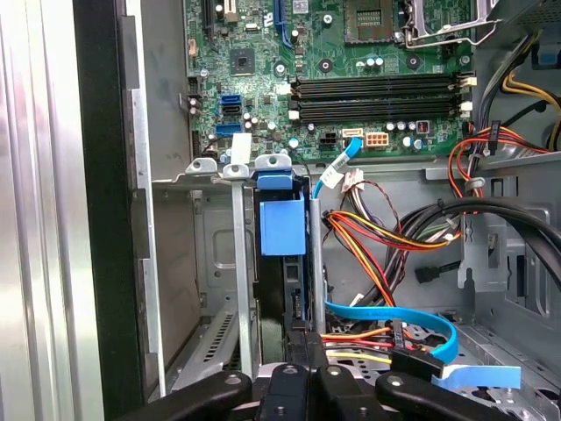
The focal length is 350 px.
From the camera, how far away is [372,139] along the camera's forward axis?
0.962 feet

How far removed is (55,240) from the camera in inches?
13.21

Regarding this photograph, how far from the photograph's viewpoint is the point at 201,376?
19.9 cm

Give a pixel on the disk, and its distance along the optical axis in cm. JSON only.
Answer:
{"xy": [281, 226], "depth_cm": 16.8}

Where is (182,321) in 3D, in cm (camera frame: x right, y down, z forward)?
(-7.4, 8.0, 26.1)

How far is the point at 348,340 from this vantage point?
17.1 cm

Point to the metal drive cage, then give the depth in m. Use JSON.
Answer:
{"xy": [218, 255], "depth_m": 0.327}

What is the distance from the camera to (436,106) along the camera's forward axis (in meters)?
0.296

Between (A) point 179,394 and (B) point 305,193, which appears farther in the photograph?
(B) point 305,193

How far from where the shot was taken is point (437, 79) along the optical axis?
11.54 inches

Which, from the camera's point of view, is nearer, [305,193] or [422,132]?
[305,193]

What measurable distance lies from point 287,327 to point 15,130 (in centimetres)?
33.3

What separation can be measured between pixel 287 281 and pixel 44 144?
29.7cm

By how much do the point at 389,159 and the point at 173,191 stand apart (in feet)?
0.621

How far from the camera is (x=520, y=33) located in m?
0.282

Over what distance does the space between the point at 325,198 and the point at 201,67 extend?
0.528ft

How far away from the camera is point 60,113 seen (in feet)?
1.077

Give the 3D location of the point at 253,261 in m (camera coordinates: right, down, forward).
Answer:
(-0.014, 0.023, 0.175)

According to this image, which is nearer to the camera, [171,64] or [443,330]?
[443,330]
